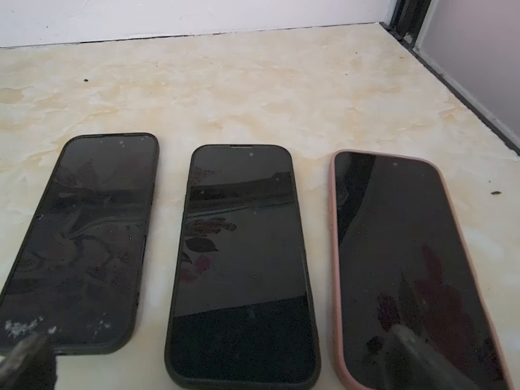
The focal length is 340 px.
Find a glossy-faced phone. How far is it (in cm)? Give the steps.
Location: (404, 280)
Edge pixels: (333, 283), (475, 279)
Span in pixels = sqrt((475 - 333)^2 + (283 - 279)^2) = 142 px
True span ≈ 7.6 cm
Depth = focal length * true span / span in pixels = 340 * 7.6 / 142 = 18.2 cm
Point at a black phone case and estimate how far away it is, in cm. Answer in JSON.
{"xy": [121, 341], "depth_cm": 17.0}
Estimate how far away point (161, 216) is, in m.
0.230
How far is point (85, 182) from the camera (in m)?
0.241
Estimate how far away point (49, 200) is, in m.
0.231
